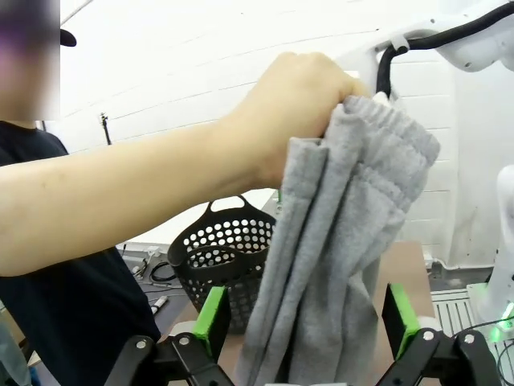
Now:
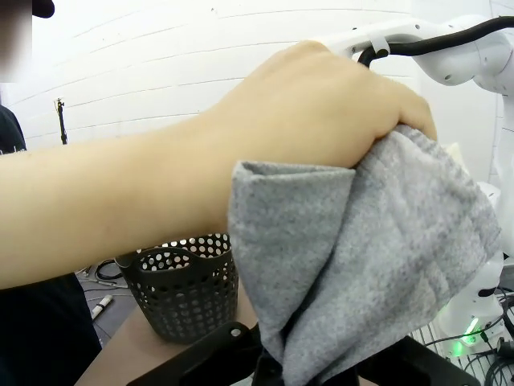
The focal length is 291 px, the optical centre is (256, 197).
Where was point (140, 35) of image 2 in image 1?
[174, 45]
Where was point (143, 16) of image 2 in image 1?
[174, 27]
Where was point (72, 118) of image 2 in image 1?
[117, 130]
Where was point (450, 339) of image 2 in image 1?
[487, 325]
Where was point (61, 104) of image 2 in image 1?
[105, 117]
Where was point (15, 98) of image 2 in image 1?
[58, 115]
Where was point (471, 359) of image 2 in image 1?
[507, 345]
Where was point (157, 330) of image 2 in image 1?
hidden
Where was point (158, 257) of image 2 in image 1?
[208, 255]
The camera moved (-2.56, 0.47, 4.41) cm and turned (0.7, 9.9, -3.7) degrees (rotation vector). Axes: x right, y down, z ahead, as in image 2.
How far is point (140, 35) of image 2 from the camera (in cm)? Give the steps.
In image 1: (174, 45)
Lens distortion: too large to triangulate
Estimated depth ~ 164.4 cm
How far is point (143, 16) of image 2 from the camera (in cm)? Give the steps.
In image 1: (174, 27)
Lens distortion: too large to triangulate
Estimated depth ~ 159.9 cm
